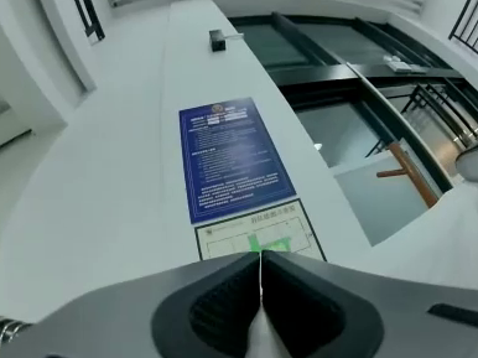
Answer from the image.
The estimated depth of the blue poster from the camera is 55.4 cm.
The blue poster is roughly 29.1 cm across.
